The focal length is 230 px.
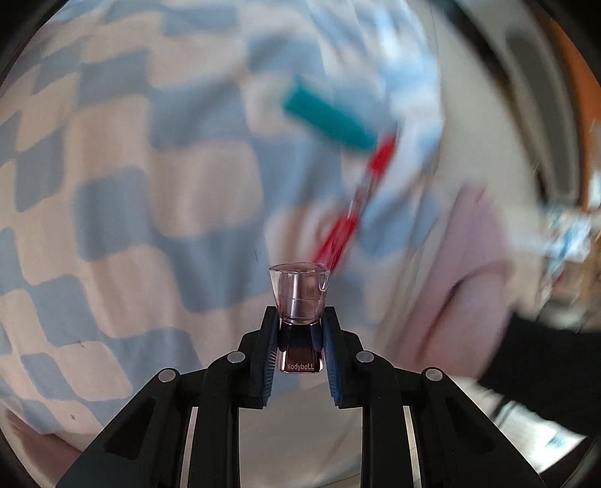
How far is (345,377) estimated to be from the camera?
0.066m

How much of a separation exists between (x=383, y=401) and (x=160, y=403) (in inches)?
2.47

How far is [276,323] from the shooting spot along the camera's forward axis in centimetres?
9.8

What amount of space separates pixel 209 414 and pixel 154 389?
0.022 m

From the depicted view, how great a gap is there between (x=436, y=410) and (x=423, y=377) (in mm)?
15

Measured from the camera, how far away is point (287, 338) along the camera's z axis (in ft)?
0.307

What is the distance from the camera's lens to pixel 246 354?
0.076 m

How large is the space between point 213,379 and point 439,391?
69mm

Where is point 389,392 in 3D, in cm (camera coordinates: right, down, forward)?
(2.6, 3.9, 5.3)

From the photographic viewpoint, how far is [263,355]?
0.075 metres

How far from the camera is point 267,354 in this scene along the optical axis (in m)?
0.078

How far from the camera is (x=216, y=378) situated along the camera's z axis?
60 millimetres

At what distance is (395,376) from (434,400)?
1.6cm

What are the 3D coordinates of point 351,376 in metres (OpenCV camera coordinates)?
(0.018, 0.040, 0.067)

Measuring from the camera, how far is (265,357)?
0.075 meters

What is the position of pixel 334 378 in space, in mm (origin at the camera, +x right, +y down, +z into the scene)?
(13, 42, 70)

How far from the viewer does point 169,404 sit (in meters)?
0.048
